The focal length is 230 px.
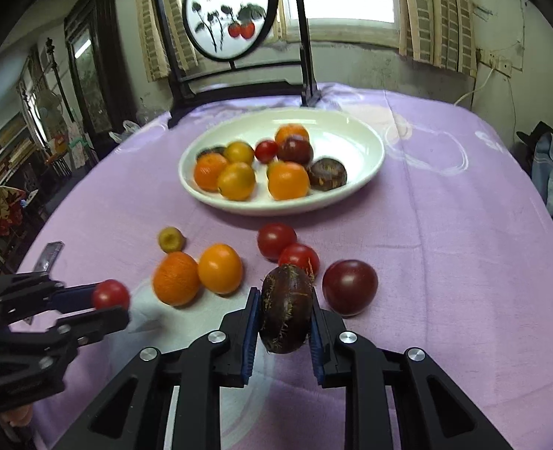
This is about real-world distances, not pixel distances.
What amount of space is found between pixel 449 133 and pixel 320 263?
0.35 m

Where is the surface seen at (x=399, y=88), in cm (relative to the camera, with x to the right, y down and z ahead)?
(55.3, -63.6, 79.4)

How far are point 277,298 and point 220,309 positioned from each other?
91 mm

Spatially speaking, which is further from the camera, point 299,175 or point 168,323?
point 299,175

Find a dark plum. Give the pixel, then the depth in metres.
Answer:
(349,287), 0.132 metres

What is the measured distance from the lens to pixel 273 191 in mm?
210

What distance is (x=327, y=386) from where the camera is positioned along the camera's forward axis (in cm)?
6.4

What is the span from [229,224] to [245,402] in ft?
0.53

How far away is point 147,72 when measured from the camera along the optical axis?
0.92m

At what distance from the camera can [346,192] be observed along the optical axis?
0.19 meters

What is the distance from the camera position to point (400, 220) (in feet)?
0.65

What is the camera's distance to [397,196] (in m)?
0.22

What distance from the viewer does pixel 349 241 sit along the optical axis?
0.19 m

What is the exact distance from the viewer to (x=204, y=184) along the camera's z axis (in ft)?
0.78

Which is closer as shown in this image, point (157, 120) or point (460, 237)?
point (460, 237)

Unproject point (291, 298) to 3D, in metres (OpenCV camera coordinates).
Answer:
(0.006, 0.030, 0.090)

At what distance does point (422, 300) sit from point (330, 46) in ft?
3.51

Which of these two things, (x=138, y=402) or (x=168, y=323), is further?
(x=168, y=323)

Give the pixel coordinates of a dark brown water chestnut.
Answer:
(287, 313)
